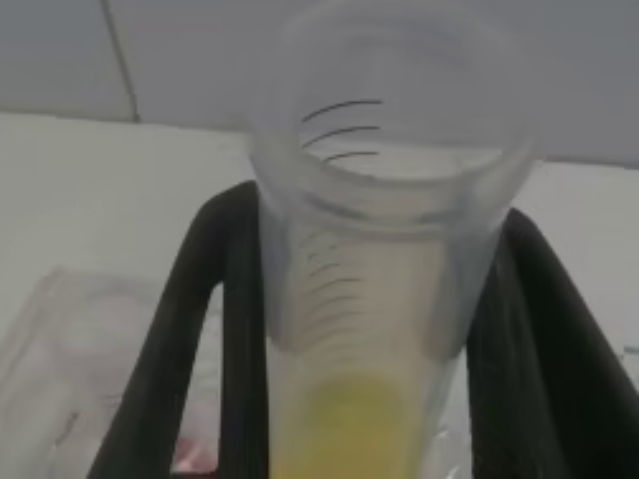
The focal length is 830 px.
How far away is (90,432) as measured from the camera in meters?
0.339

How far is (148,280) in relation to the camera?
401 millimetres

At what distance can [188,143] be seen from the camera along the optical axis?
473 millimetres

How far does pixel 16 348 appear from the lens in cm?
37.8

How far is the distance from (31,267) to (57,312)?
4.0cm

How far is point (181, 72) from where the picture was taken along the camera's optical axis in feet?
1.491

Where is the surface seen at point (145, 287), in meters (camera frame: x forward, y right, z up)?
(0.395, -0.084, -0.023)

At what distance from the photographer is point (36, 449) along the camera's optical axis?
334mm

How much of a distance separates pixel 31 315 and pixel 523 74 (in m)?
0.264

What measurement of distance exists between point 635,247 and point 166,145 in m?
0.257

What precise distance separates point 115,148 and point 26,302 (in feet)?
0.390

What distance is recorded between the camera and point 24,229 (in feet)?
1.437

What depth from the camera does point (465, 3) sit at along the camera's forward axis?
0.385m

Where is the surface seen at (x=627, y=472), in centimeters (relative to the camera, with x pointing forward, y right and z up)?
(8.2, 3.1, -2.3)

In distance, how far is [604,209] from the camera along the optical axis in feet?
1.328

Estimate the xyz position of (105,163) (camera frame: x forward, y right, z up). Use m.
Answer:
(0.469, -0.123, 0.043)
